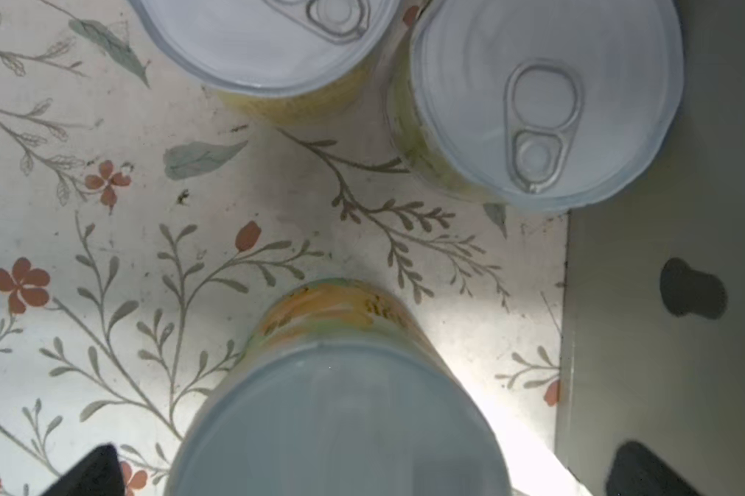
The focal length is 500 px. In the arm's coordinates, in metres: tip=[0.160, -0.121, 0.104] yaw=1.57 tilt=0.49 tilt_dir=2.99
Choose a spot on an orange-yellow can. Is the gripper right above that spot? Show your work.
Orange-yellow can: at (338, 482)
Going straight down, the gripper lands at: (357, 450)
Gap right in the picture ~ -0.004 m
Gap up in the picture ~ -0.006 m
Picture right, in the arm's axes = (cos(yaw), sin(yaw)) = (cos(1.57), sin(1.57)) = (0.001, 1.000)
Picture up, in the arm's axes = (-sin(yaw), cos(yaw)) = (-1.000, 0.001)
Move = gap right * picture right + gap up * picture up = -0.004 * (0.001, 1.000) + (-0.006) * (-1.000, 0.001) = (0.006, -0.004) m
New position = tip + move = (0.160, -0.121) + (0.006, -0.004) = (0.166, -0.125) m
Distance to move = sqrt(0.006**2 + (-0.004)**2) = 0.007 m
Lined up (within 0.02 m)? 0.007 < 0.02, so yes
